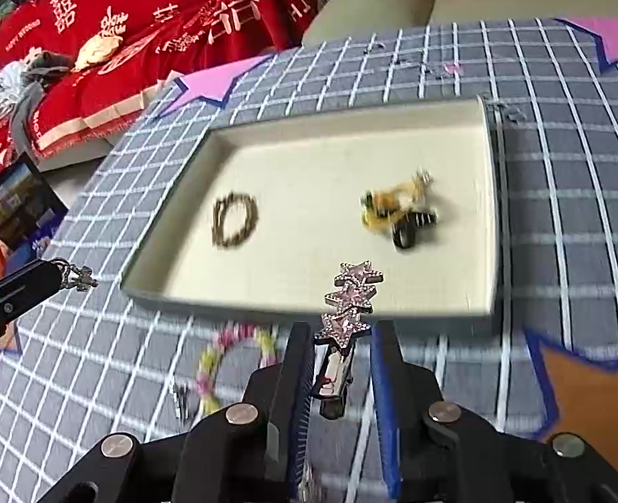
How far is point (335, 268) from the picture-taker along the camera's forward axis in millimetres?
300

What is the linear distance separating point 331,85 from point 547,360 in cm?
38.9

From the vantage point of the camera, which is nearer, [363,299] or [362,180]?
[363,299]

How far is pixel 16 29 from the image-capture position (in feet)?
5.961

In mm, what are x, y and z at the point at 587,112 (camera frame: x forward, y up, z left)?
(309, 131, -263)

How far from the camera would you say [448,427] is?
71mm

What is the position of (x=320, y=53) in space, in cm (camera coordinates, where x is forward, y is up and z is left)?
(54.2, 28.3, -1.3)

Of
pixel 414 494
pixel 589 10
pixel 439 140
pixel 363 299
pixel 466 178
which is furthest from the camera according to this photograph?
pixel 589 10

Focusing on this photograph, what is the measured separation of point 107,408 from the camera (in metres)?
0.300

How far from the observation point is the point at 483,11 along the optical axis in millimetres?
707

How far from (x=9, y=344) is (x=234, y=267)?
0.327m

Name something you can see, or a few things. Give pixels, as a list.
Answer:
- brown beaded bracelet (235, 221)

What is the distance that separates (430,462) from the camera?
0.219 ft

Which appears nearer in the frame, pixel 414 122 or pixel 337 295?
pixel 337 295

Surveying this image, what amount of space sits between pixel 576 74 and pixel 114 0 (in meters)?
1.973

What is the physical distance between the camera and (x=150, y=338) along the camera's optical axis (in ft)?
1.075

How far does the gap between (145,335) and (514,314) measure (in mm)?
288

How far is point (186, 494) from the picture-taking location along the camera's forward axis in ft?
0.179
